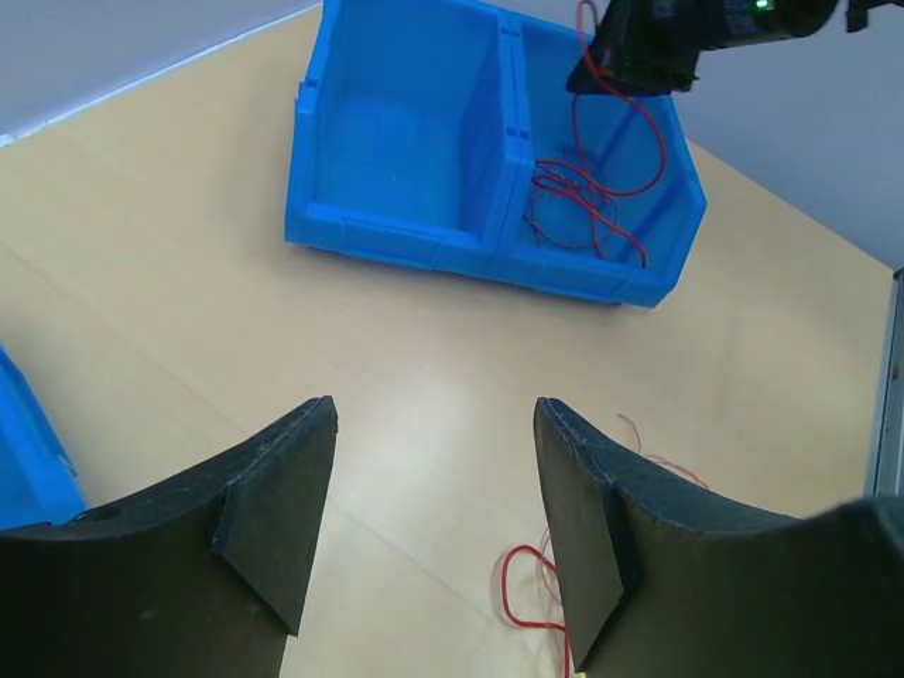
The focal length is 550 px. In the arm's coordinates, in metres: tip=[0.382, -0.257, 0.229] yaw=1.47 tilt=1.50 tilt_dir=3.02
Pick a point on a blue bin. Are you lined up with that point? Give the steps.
Blue bin: pixel (406, 149)
Spot straight below the gripper: (360, 578)
Gap right in the picture ≈ 0.005 m
Gap up in the picture ≈ 0.377 m
Picture right, in the arm's axes = (cos(yaw), sin(yaw)) = (cos(1.47), sin(1.47)) = (0.101, 0.995)
Picture up, in the arm's axes = (-sin(yaw), cos(yaw)) = (-0.995, 0.101)
Move = gap right * picture right + gap up * picture up = 0.005 * (0.101, 0.995) + 0.377 * (-0.995, 0.101) = (-0.375, 0.043) m
New position = tip + move = (0.382, -0.257) + (-0.375, 0.043) = (0.007, -0.214) m
Length of the move = sqrt((-0.375)^2 + 0.043^2) = 0.377 m
Lined up (within 0.02 m)? 0.377 >= 0.02, so no
